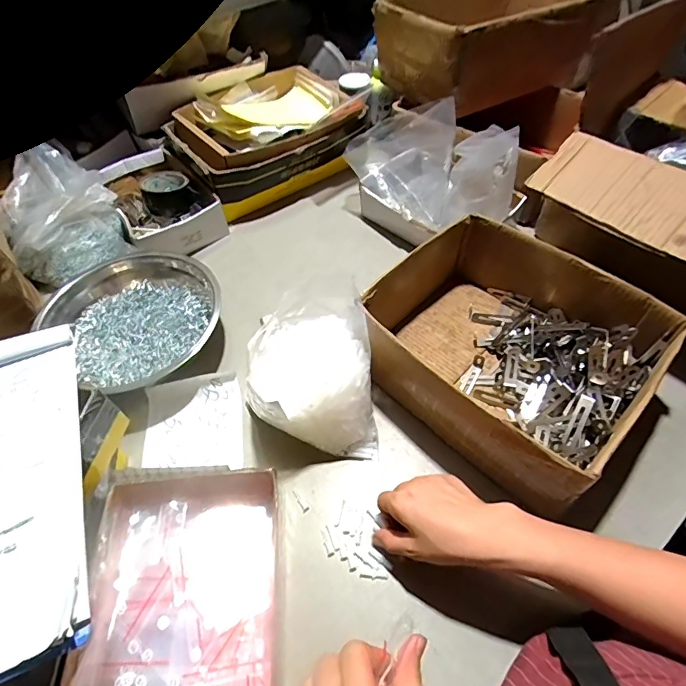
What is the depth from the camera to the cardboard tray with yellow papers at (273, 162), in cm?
88.5
